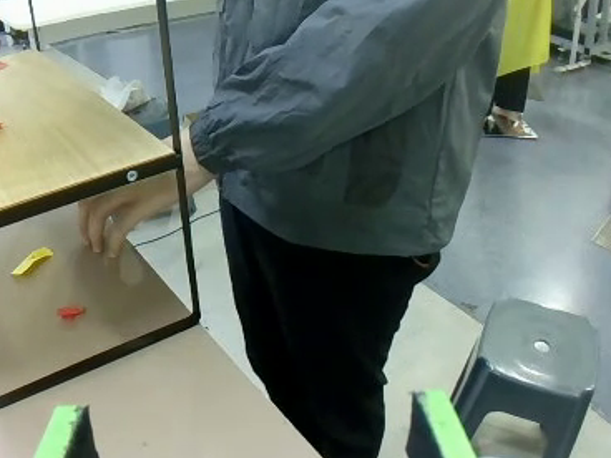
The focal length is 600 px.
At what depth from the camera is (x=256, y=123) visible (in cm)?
47.1

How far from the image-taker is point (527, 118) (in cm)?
320.9

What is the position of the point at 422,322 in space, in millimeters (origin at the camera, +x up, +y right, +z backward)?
(-275, 351, -1741)

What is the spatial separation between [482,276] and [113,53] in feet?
7.24

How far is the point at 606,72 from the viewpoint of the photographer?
412.6 centimetres

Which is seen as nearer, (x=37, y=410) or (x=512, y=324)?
(x=37, y=410)

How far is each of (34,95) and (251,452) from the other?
0.39m

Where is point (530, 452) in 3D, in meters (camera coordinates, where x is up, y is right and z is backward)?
(-0.509, 0.536, -1.264)

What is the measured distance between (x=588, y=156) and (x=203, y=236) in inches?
76.28

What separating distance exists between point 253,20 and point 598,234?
2.02 metres

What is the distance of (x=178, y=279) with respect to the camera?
197.8cm

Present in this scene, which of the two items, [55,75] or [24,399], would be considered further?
[55,75]

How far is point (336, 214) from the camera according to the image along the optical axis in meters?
0.62

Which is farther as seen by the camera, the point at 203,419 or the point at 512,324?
the point at 512,324

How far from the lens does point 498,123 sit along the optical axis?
3037mm

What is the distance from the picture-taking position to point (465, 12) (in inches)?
16.88

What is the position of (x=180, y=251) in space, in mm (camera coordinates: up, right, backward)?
(-81, -453, -2134)

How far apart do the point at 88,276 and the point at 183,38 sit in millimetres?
2865

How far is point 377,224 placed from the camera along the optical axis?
612 mm

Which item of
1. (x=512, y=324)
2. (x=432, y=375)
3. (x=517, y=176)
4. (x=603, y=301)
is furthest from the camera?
(x=517, y=176)

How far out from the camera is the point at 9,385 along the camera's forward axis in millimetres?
427

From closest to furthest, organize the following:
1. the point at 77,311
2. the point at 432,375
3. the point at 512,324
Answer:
1. the point at 77,311
2. the point at 512,324
3. the point at 432,375

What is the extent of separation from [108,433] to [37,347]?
12.1 centimetres
